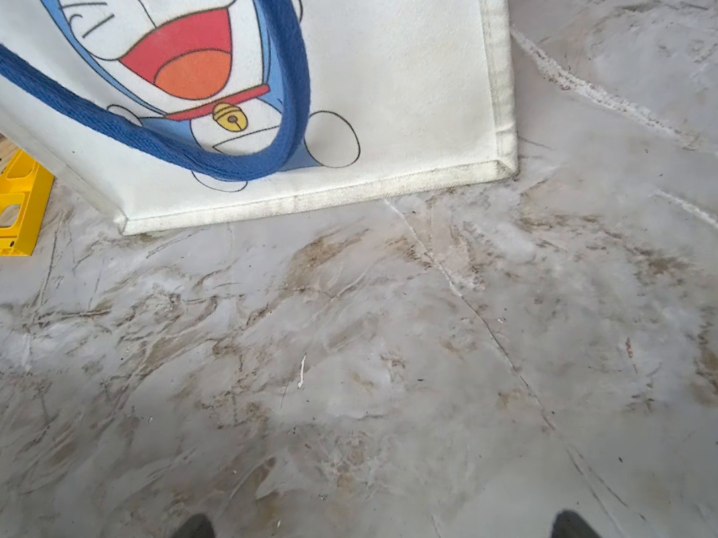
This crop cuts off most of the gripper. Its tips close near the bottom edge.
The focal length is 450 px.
For the fingers to line up with the bag at (397, 26), the hand should shift 0.4 centimetres right.
Counting only the direction the gripper points, the bag at (397, 26) is ahead of the jaw tips by 17.0 centimetres.
